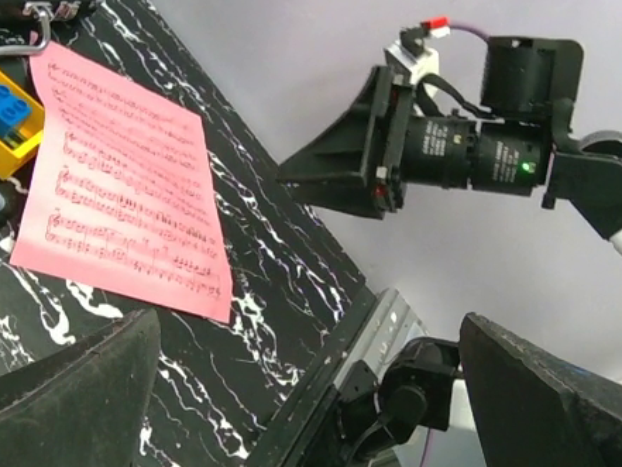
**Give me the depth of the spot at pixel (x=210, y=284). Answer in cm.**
The spot at pixel (x=210, y=284) has a depth from the camera of 55.7 centimeters.

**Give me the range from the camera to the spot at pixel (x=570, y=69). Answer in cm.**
Seen from the camera, the spot at pixel (x=570, y=69) lies at a depth of 39.7 centimeters.

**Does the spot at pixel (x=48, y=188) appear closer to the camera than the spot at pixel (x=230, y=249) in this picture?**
yes

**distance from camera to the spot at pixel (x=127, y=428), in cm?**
Seen from the camera, the spot at pixel (x=127, y=428) lies at a depth of 12.6 centimeters.

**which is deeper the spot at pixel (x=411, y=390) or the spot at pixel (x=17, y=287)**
Of the spot at pixel (x=411, y=390) and the spot at pixel (x=17, y=287), the one with the larger depth is the spot at pixel (x=411, y=390).

